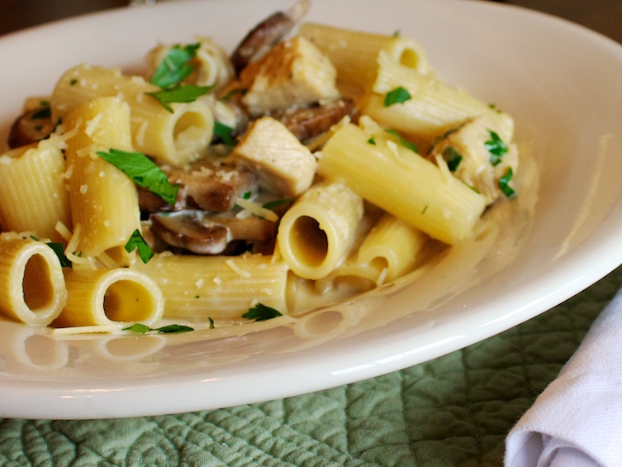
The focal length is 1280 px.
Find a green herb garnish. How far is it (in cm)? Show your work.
Pixel: (142, 172)
Edges: (98, 151), (176, 194)
Size in pixels = sqrt((176 - 98)**2 + (194 - 151)**2) = 89 px
Physical size ~ 2.5 cm
Depth = focal length * physical size / size in pixels = 1280 * 2.5 / 89 = 36.0 cm
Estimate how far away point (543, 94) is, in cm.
40.5
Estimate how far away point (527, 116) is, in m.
0.403
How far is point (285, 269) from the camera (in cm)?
34.7
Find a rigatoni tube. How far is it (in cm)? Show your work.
Pixel: (402, 183)
Edges: (326, 142), (475, 221)
Size in pixels = sqrt((475 - 326)**2 + (221 - 142)**2) = 169 px
Physical size ~ 4.7 cm
Depth = focal length * physical size / size in pixels = 1280 * 4.7 / 169 = 35.6 cm
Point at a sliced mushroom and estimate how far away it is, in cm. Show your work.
Pixel: (209, 231)
Edges: (149, 229), (275, 232)
Size in pixels = sqrt((275 - 149)**2 + (232 - 229)**2) = 126 px
Physical size ~ 3.5 cm
Depth = focal length * physical size / size in pixels = 1280 * 3.5 / 126 = 35.6 cm
